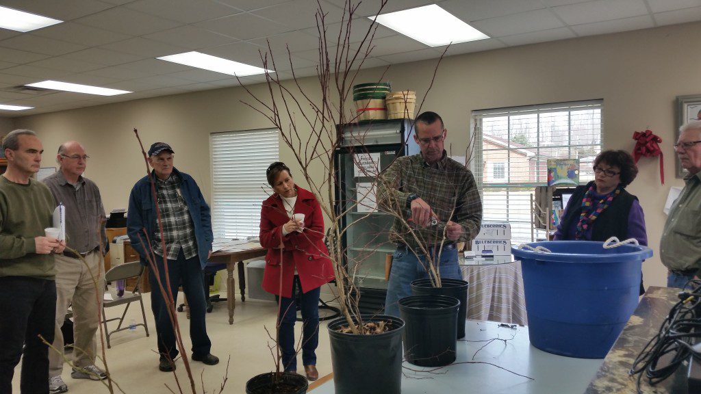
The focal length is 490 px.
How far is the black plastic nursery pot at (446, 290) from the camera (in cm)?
151.6
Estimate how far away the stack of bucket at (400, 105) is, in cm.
460.9
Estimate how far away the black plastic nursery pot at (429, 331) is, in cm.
127.0
